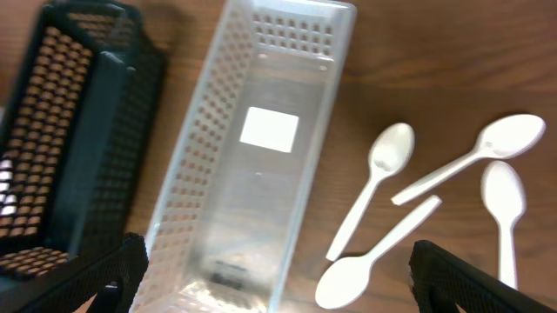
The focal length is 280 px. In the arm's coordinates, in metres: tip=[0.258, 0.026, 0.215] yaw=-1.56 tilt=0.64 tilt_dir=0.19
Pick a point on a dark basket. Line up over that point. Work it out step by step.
Dark basket: pixel (80, 111)
Where the gripper would land: (302, 226)
Gap right in the image ≈ -0.293 m
Gap up in the image ≈ 0.144 m
Image right, in the arm's axes = (cos(yaw), sin(yaw)) = (cos(-1.56), sin(-1.56)) = (0.011, -1.000)
Image up, in the arm's axes = (-sin(yaw), cos(yaw)) = (1.000, 0.011)
Move = gap right · image right + gap up · image up = -0.293 · (0.011, -1.000) + 0.144 · (1.000, 0.011) = (0.141, 0.295) m
Target = tip + move = (0.258, 0.026) + (0.141, 0.295) = (0.399, 0.321) m
Distance to move = √(0.141² + 0.295²) = 0.327 m
Already lined up (within 0.02 m)? 0.327 ≥ 0.02, so no
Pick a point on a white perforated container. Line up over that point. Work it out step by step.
White perforated container: pixel (229, 213)
Where the gripper would land: (302, 226)
Gap right in the image ≈ -0.085 m
Gap up in the image ≈ 0.014 m
Image right, in the arm's axes = (cos(yaw), sin(yaw)) = (cos(-1.56), sin(-1.56)) = (0.011, -1.000)
Image up, in the arm's axes = (-sin(yaw), cos(yaw)) = (1.000, 0.011)
Move = gap right · image right + gap up · image up = -0.085 · (0.011, -1.000) + 0.014 · (1.000, 0.011) = (0.013, 0.085) m
Target = tip + move = (0.258, 0.026) + (0.013, 0.085) = (0.271, 0.111) m
Distance to move = √(0.013² + 0.085²) = 0.086 m
Already lined up (within 0.02 m)? 0.086 ≥ 0.02, so no
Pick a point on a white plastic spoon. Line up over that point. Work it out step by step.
White plastic spoon: pixel (392, 150)
Where the gripper would land: (302, 226)
Gap right in the image ≈ 0.099 m
Gap up in the image ≈ 0.083 m
Image right, in the arm's axes = (cos(yaw), sin(yaw)) = (cos(-1.56), sin(-1.56)) = (0.011, -1.000)
Image up, in the arm's axes = (-sin(yaw), cos(yaw)) = (1.000, 0.011)
Move = gap right · image right + gap up · image up = 0.099 · (0.011, -1.000) + 0.083 · (1.000, 0.011) = (0.084, -0.098) m
Target = tip + move = (0.258, 0.026) + (0.084, -0.098) = (0.342, -0.072) m
Distance to move = √(0.084² + (-0.098)²) = 0.129 m
Already lined up (within 0.02 m)? 0.129 ≥ 0.02, so no
